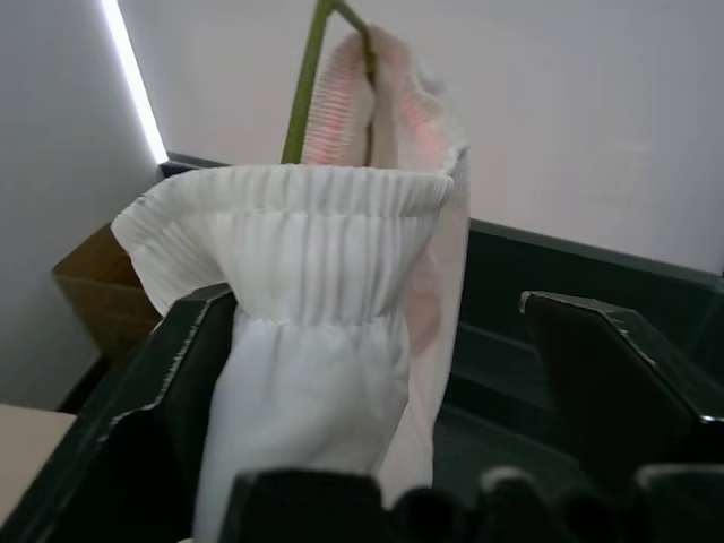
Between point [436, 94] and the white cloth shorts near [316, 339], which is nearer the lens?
The white cloth shorts near [316, 339]
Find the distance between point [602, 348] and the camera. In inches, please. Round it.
3 in
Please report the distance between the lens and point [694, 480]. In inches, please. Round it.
2 in
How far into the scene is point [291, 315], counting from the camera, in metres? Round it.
0.07 m
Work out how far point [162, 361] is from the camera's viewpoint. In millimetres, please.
61 mm
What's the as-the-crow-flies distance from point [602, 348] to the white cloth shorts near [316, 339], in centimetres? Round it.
5 cm
